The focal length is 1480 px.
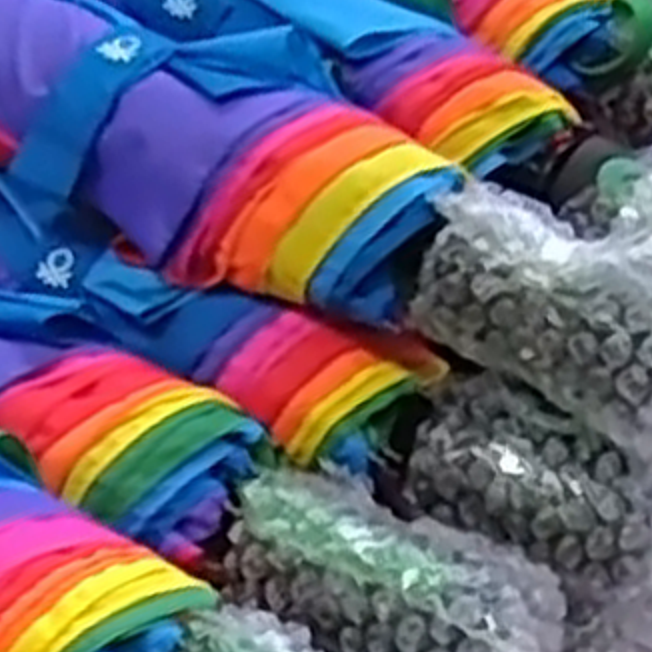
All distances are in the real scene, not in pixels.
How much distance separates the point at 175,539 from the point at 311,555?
0.117 feet

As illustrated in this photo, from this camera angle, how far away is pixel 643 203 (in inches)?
15.77

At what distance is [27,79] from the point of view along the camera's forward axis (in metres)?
0.434

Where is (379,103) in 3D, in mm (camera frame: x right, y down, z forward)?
(16, -64, 434)

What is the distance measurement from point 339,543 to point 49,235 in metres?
0.144

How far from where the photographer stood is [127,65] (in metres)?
0.428

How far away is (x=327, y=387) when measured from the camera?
1.311 feet

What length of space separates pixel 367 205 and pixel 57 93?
100mm

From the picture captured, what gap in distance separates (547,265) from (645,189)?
0.052 m

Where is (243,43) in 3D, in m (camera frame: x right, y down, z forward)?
(-0.022, -0.078, 0.419)

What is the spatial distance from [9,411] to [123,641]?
79 millimetres

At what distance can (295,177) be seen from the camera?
15.45 inches

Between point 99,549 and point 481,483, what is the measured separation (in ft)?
0.339

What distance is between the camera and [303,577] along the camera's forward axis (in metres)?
0.355

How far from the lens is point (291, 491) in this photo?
0.368 meters

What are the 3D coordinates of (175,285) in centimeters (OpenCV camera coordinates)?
(-4.1, -1.1, 41.7)

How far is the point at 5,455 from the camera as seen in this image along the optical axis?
1.200 ft

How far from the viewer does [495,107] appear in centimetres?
42.6
